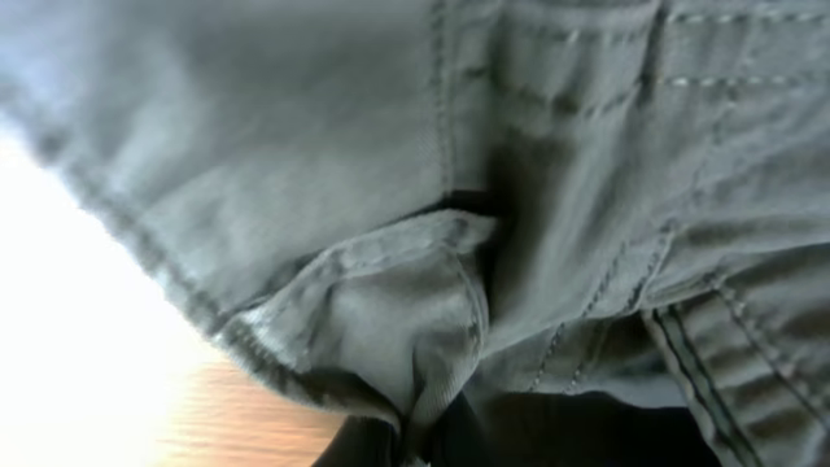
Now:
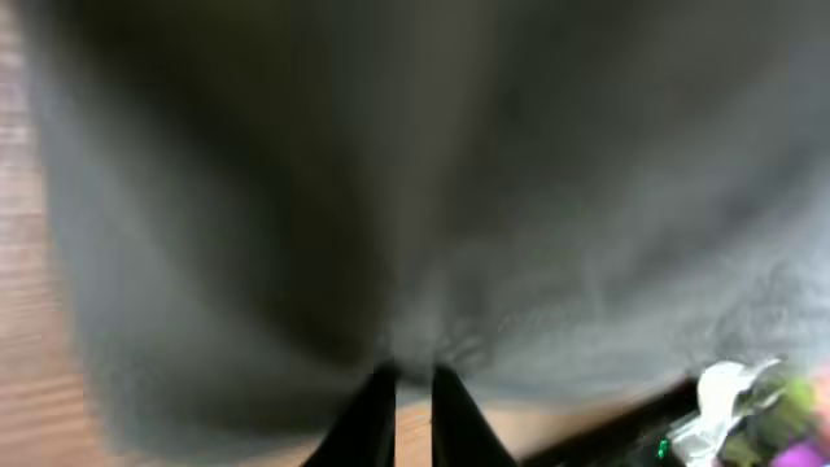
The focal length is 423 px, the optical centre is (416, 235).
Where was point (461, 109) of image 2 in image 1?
out of view
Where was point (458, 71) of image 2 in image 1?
out of view
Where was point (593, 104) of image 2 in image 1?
out of view
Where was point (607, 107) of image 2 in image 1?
out of view
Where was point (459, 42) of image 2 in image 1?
out of view
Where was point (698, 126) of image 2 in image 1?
out of view
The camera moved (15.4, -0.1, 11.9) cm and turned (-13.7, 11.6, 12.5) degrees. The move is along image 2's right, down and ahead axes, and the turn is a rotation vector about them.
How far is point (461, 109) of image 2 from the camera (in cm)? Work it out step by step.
Same point in image 1: out of view, so can't triangulate
Estimated depth ~ 8.2 cm
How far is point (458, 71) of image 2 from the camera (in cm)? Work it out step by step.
Same point in image 1: out of view, so can't triangulate
Estimated depth ~ 7.6 cm
